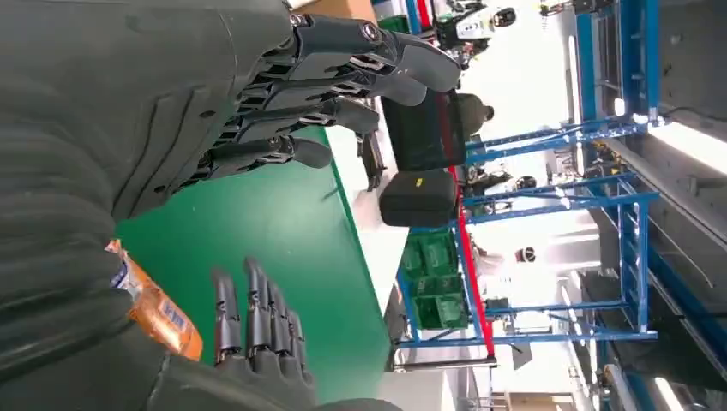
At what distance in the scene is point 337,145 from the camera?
81.1cm

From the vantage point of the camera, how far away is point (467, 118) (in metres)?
3.740
